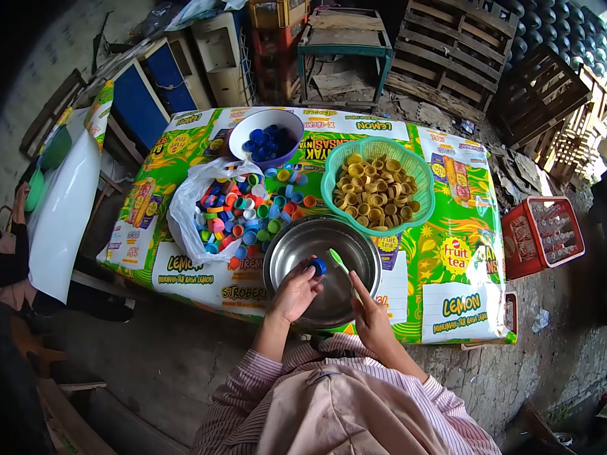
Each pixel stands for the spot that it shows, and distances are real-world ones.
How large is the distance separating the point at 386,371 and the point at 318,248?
0.314m

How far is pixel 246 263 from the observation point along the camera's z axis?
1.767ft

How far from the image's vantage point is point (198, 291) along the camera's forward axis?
1.708 feet

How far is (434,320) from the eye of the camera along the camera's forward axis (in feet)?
1.432

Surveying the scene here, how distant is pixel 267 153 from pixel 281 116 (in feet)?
0.461

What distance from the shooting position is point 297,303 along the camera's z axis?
15.01 inches

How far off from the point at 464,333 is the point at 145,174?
1137 millimetres

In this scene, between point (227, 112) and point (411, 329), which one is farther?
point (227, 112)

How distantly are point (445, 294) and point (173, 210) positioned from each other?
0.659 meters

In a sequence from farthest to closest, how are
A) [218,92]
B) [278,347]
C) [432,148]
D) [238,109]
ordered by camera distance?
[218,92]
[238,109]
[432,148]
[278,347]

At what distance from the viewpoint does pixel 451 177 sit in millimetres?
583

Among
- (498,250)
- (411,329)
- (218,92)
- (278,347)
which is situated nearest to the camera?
(278,347)

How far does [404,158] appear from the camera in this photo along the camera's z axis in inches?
21.30

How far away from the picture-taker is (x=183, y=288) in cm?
52.5

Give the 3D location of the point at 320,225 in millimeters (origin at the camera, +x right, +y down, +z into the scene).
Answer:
(37, -4, 522)

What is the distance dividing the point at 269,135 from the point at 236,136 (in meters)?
0.102

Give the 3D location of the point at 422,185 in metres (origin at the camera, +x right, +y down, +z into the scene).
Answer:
(0.290, -0.107, 0.520)

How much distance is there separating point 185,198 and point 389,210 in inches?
19.46

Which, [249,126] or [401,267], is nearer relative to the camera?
[401,267]

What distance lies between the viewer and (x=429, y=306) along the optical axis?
0.451 metres

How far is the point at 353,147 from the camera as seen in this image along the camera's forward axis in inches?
21.96

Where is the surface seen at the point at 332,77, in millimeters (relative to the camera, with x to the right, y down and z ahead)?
(235, -1499, 1973)

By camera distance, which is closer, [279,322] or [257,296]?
[279,322]
